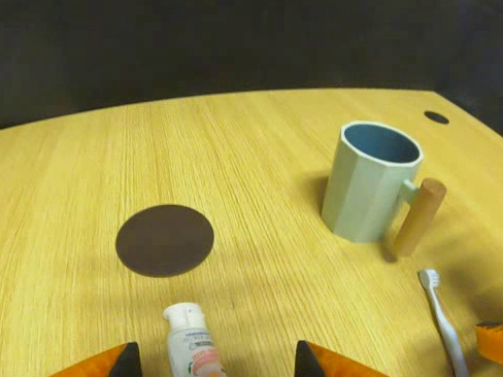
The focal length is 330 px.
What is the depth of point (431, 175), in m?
0.35
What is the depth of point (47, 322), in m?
0.22
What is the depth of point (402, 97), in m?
0.56
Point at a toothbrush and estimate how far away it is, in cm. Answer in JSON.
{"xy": [446, 328], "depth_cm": 19.8}
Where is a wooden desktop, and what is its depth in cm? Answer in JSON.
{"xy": [34, 245], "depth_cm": 27.9}
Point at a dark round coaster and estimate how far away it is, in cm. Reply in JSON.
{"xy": [165, 240], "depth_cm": 28.4}
